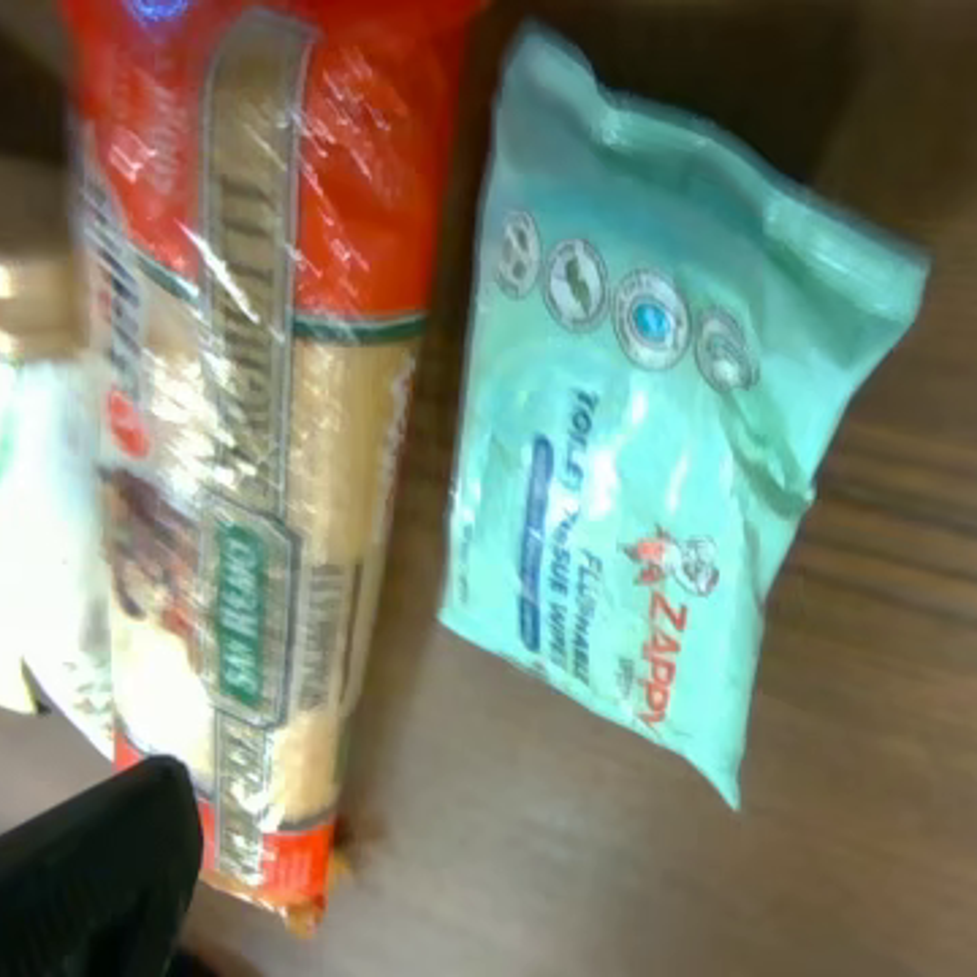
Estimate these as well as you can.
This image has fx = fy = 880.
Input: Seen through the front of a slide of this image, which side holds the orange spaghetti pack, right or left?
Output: left
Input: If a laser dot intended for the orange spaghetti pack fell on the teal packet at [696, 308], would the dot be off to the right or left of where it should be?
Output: right
